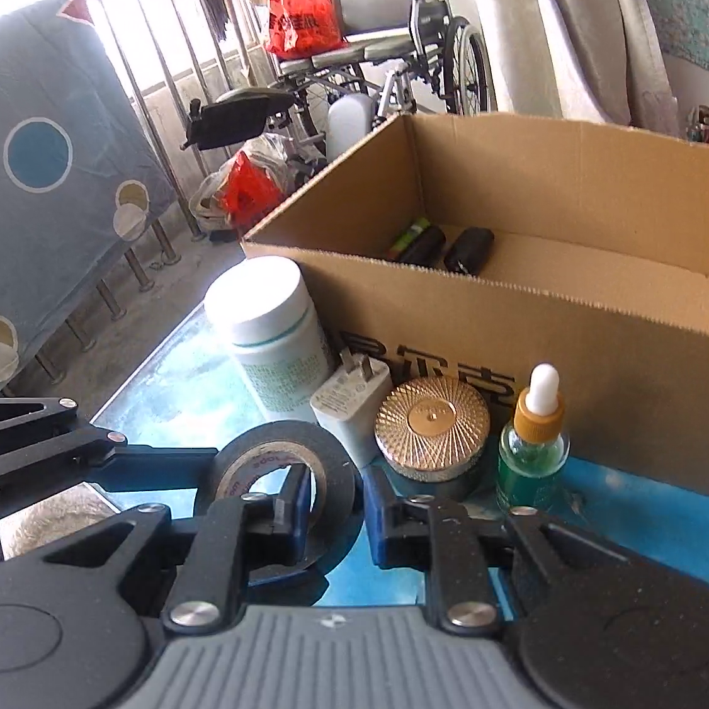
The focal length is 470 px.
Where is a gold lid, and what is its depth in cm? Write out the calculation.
Location: (433, 425)
Edge pixels: (375, 429), (489, 429)
Size in the image = 489 - 375 = 114 px
Real size ≈ 5.8 cm
Distance from the camera = focal length × real size / size in the image = 470 × 5.8 / 114 = 23.9 cm
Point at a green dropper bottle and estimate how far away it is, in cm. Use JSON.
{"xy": [531, 446], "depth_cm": 19.2}
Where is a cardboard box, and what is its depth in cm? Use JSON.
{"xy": [650, 266], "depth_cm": 33.1}
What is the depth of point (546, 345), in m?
0.199
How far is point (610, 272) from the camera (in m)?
0.338
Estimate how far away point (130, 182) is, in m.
1.328
